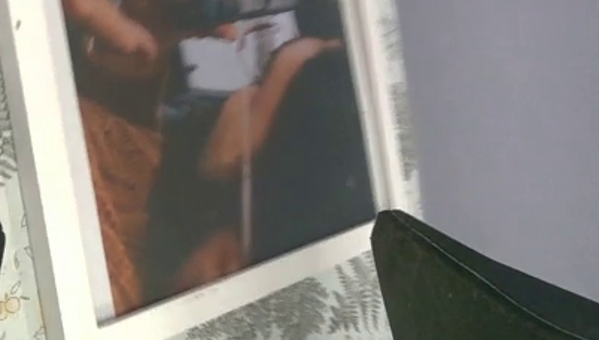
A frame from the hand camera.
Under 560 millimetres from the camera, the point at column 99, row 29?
yes
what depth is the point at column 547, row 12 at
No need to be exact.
597 millimetres
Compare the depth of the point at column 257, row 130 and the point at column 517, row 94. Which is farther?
the point at column 517, row 94
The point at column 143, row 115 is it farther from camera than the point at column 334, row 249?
no
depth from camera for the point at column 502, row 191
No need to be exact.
645 millimetres
